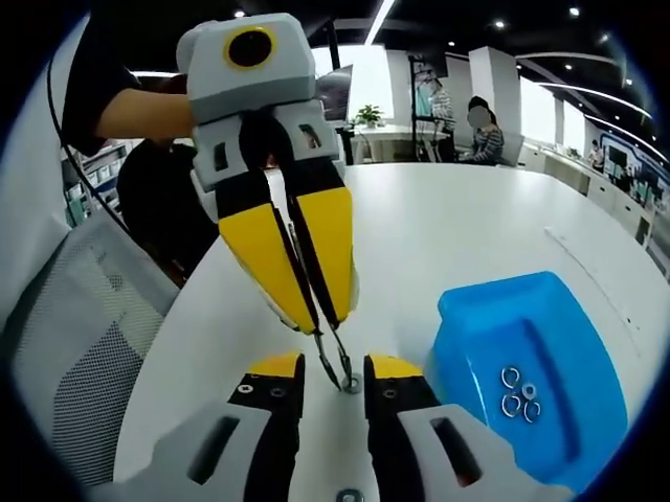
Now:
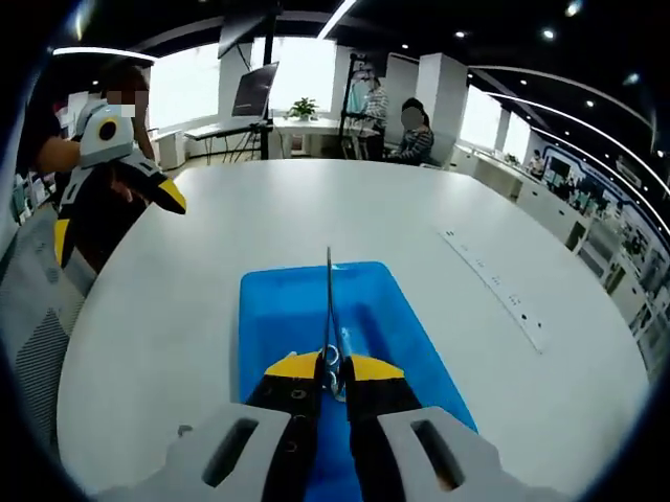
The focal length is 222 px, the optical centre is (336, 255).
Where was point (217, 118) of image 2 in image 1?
hidden
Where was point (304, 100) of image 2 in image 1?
[368, 107]
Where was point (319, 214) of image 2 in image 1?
[447, 221]
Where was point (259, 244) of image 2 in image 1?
[398, 254]
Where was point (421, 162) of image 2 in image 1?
[496, 163]
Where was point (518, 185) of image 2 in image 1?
[586, 181]
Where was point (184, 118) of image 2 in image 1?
hidden
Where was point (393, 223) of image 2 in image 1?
[516, 229]
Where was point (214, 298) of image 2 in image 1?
[365, 323]
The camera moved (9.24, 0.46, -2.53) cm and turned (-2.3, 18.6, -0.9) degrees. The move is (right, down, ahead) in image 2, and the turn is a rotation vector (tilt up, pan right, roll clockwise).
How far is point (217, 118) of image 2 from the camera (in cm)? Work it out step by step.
In image 1: hidden, so can't triangulate
Depth by eye ~ 323.2 cm
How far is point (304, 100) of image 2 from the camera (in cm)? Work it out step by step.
In image 1: (368, 107)
Lens distortion: too large to triangulate
Depth by eye ~ 252.5 cm
